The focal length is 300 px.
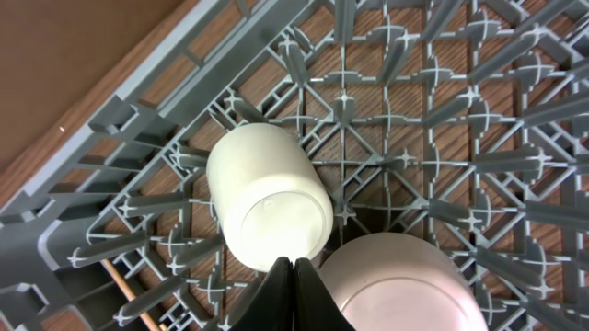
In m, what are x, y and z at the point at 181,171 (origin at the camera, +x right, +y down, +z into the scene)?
(-0.104, 0.007, 0.280)

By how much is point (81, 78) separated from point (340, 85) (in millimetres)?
262

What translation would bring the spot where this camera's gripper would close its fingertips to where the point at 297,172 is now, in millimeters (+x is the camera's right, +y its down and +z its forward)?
(3, -31, 45)

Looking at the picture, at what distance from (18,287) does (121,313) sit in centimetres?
9.2

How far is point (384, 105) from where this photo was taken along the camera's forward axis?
0.259 m

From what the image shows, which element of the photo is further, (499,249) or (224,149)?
(499,249)

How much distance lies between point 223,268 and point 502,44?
1.040 feet

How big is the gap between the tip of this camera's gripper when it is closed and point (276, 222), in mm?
43

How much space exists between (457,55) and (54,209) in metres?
0.358

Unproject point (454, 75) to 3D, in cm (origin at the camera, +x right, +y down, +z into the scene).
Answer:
(13.8, -7.5, 25.3)

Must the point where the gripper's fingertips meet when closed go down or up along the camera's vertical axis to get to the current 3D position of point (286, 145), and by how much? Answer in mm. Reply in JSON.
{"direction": "up", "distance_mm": 46}

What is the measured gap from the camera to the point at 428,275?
0.566 feet

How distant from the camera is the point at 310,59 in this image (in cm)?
27.1

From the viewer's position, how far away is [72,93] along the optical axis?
30.8 cm

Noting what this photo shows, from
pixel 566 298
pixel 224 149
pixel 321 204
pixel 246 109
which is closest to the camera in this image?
pixel 321 204

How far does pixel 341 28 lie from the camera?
0.241m

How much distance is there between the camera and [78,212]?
0.882 feet

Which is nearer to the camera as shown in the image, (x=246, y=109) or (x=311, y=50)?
(x=246, y=109)

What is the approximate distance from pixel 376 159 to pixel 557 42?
0.568 ft

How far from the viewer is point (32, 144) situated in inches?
12.81

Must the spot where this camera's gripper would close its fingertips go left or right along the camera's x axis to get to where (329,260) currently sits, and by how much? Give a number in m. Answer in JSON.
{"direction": "right", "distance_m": 0.028}

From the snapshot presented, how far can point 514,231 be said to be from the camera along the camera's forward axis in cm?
24.1

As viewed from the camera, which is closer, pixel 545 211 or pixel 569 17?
pixel 545 211

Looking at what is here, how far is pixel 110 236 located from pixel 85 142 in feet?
0.403

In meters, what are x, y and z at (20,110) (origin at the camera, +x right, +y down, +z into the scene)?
(-0.260, -0.051, 0.284)

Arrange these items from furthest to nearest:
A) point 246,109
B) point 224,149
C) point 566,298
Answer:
point 566,298, point 246,109, point 224,149

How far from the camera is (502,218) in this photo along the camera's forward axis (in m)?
0.243
